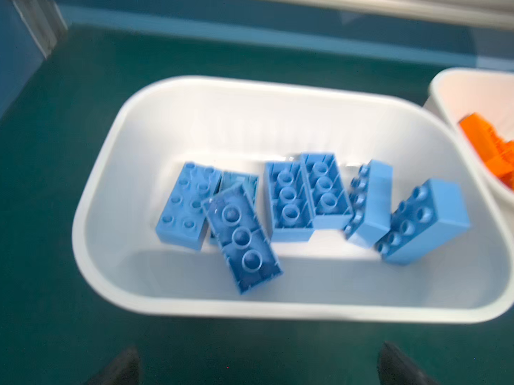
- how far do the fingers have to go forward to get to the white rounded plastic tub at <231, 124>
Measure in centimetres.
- 15.1 centimetres
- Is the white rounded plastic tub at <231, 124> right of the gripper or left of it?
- Left
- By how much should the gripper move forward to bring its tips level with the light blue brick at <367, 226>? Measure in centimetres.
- 8.3 centimetres
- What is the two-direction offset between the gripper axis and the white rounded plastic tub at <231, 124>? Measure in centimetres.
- Left by 2.4 centimetres / up by 5.7 centimetres
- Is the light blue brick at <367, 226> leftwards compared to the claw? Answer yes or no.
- No
